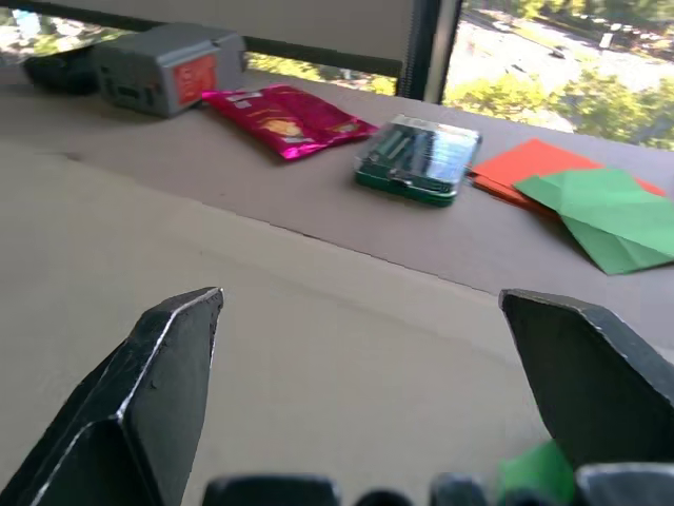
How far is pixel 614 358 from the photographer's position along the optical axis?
0.215ft

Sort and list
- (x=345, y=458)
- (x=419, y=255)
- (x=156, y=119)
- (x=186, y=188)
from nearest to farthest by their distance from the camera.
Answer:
1. (x=345, y=458)
2. (x=419, y=255)
3. (x=186, y=188)
4. (x=156, y=119)

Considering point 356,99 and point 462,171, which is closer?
point 462,171

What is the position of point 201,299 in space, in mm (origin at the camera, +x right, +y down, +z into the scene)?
(-29, 10, 88)

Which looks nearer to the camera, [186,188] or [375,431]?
[375,431]

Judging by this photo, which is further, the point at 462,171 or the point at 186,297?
the point at 462,171

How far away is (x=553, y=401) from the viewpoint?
83 mm

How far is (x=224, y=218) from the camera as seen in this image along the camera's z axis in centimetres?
34.5

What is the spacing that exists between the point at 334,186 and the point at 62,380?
0.26m

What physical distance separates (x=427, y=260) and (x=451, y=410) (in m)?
0.12

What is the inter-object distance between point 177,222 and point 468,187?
10.60 inches

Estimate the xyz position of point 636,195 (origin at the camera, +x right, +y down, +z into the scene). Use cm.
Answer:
(27.9, -5.2, 38.0)

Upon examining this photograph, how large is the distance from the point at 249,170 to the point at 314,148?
7.6 centimetres

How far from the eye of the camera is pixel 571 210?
35.6 centimetres

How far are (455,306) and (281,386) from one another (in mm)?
129

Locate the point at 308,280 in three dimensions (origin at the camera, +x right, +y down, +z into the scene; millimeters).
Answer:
(-21, 21, 293)

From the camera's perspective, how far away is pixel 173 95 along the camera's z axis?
48.1 centimetres

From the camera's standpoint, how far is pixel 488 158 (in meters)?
0.44

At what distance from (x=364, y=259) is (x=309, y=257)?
0.04m

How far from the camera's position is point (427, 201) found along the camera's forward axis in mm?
376

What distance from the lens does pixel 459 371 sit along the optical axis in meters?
0.24

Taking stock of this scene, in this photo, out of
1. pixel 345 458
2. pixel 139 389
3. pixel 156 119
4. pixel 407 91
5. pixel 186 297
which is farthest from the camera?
pixel 407 91

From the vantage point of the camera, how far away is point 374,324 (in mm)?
266
